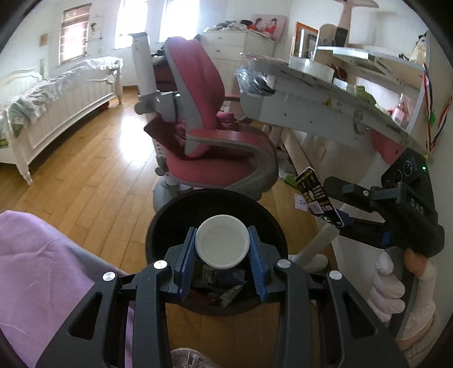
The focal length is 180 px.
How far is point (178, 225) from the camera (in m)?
0.40
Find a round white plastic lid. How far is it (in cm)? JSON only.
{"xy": [222, 239], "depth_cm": 11.4}
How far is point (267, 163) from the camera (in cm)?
43.8
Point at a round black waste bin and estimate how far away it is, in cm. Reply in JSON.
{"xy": [187, 211], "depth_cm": 40.5}
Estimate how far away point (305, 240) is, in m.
0.92
